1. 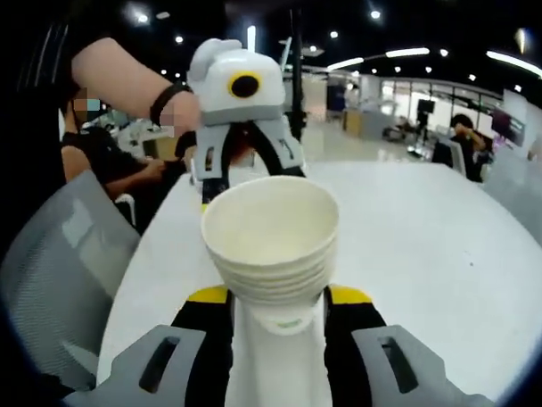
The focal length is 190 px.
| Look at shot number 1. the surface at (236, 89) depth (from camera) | 13.2 centimetres |
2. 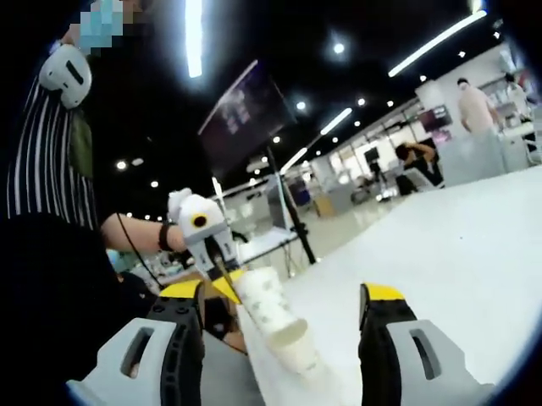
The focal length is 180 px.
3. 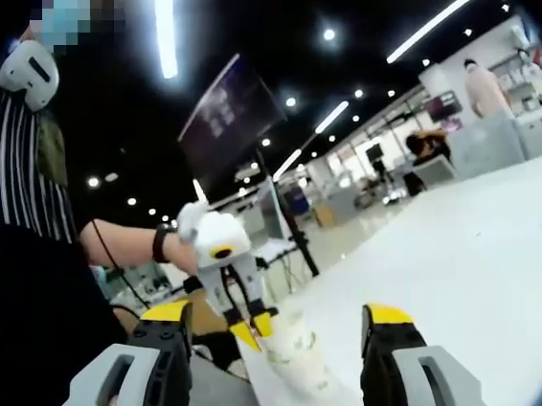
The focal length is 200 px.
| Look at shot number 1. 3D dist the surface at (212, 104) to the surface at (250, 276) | 14.0 centimetres |
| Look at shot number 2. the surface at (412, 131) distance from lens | 417.8 centimetres |
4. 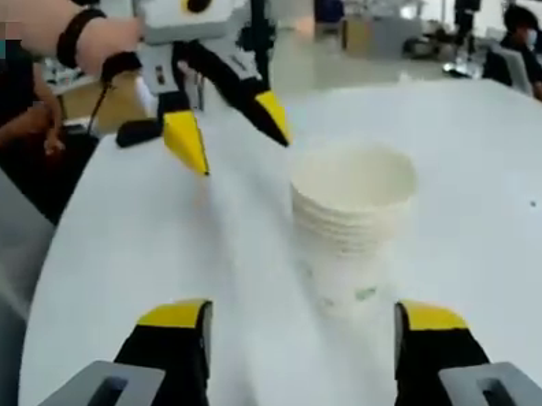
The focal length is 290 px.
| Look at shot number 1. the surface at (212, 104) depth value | 14.1 centimetres |
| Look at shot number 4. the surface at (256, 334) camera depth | 19.9 centimetres |
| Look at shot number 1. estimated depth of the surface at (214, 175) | 14.9 centimetres |
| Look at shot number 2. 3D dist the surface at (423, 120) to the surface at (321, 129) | 318.3 centimetres |
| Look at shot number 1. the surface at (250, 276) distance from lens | 7.5 centimetres |
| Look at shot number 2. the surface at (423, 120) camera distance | 186.3 centimetres |
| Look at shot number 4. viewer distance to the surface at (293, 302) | 21.8 centimetres |
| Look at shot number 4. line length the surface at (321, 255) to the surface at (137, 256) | 20.0 centimetres |
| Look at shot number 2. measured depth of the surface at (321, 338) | 28.0 centimetres |
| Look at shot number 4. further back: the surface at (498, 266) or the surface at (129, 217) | the surface at (129, 217) |
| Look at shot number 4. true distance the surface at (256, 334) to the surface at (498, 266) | 22.5 centimetres |
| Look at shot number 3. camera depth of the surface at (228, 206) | 553.1 centimetres |
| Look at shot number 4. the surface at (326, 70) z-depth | 404.0 centimetres |
